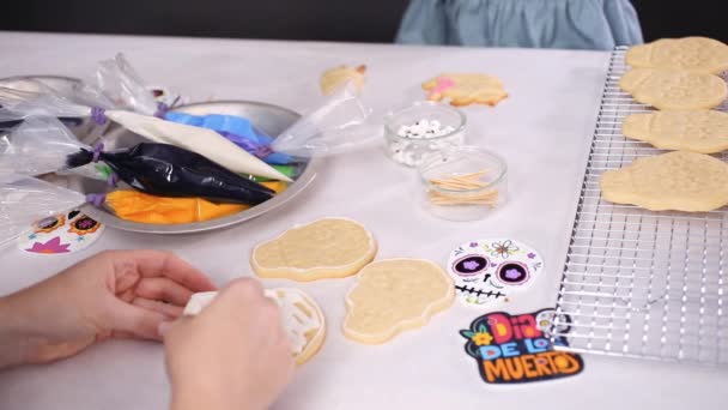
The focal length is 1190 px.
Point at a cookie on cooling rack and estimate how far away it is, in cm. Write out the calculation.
Position in the image: (674, 88)
Opposite edges: (619, 83), (727, 94)
Size in pixels = sqrt((727 - 619)^2 + (94 - 83)^2) = 109 px
Actual size: about 9.0 cm
Distance = focal length * actual size / size in pixels = 1190 * 9.0 / 109 = 98.3 cm
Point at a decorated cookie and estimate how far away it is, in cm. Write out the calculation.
Position in the image: (291, 319)
Opposite edges: (194, 294), (325, 331)
Size in pixels = sqrt((325 - 194)^2 + (331 - 294)^2) = 136 px
Actual size: about 9.4 cm
Distance = focal length * actual size / size in pixels = 1190 * 9.4 / 136 = 82.2 cm
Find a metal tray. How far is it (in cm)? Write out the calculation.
Position in the image: (240, 108)
Opposite edges: (84, 206), (314, 158)
Size in pixels = sqrt((314 - 84)^2 + (206 - 158)^2) = 235 px
Actual size: about 20.7 cm
Distance = focal length * actual size / size in pixels = 1190 * 20.7 / 235 = 104.8 cm
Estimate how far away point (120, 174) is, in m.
0.95
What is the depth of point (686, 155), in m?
0.91
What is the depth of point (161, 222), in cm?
93.4
